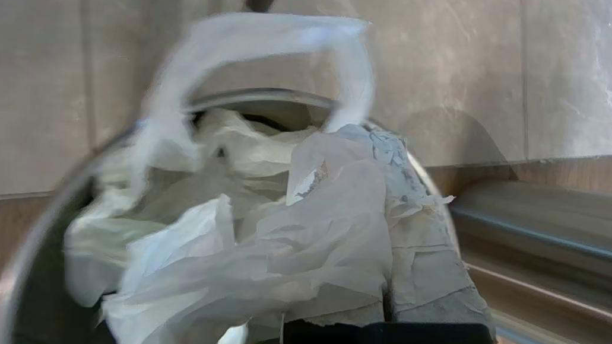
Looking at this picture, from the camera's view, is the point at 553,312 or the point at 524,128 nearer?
the point at 553,312

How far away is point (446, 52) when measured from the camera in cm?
56.4

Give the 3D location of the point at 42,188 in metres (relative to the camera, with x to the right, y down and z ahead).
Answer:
(-0.262, 0.017, 0.399)

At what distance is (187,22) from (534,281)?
49.2cm

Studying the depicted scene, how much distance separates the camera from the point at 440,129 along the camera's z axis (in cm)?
56.0

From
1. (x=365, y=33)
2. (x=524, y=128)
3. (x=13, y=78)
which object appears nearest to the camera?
(x=13, y=78)

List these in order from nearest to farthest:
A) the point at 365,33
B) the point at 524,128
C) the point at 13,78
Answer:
the point at 13,78 < the point at 365,33 < the point at 524,128

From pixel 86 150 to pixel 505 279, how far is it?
1.629 feet

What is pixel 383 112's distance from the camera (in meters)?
0.530

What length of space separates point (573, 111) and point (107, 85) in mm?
738

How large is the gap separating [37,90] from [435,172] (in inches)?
19.50

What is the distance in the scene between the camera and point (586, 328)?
36.9cm

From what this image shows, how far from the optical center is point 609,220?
0.373 metres

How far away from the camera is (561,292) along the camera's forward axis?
388 millimetres

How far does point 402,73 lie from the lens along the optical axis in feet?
1.766

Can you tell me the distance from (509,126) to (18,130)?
0.654 metres

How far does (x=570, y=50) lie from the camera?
0.656 meters

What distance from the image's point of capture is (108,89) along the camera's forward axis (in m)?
0.417

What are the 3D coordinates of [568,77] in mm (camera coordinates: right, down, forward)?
(474, -171, 653)

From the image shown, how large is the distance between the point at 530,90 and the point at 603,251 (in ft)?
1.163

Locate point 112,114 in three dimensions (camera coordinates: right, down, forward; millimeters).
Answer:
(-205, -62, 419)

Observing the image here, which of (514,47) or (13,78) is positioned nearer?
(13,78)

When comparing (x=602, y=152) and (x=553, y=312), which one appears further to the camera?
(x=602, y=152)
